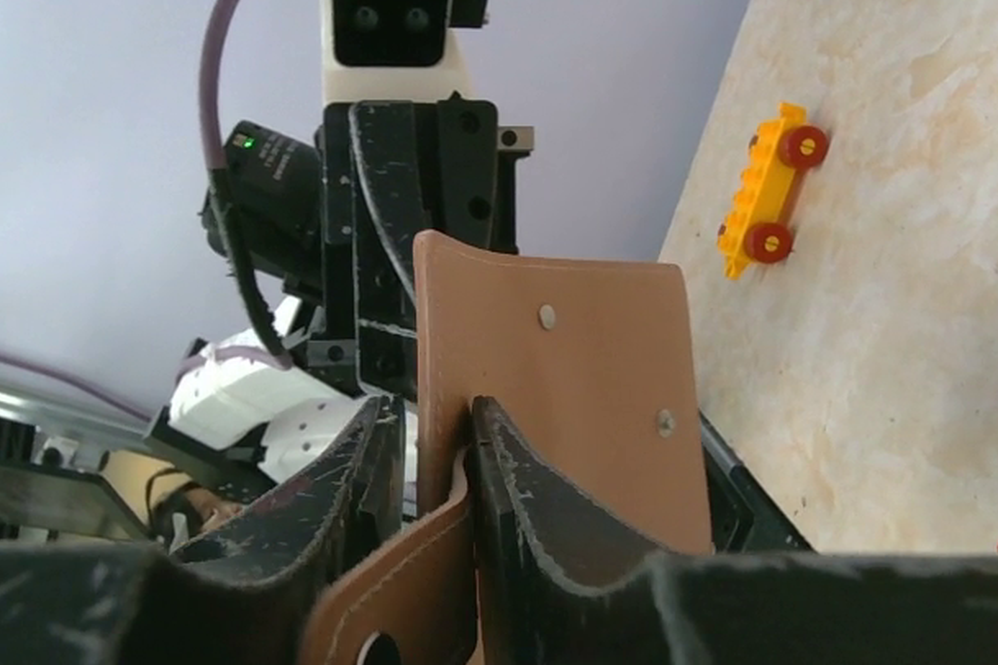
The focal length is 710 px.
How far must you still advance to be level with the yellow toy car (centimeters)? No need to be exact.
29
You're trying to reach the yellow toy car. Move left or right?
right
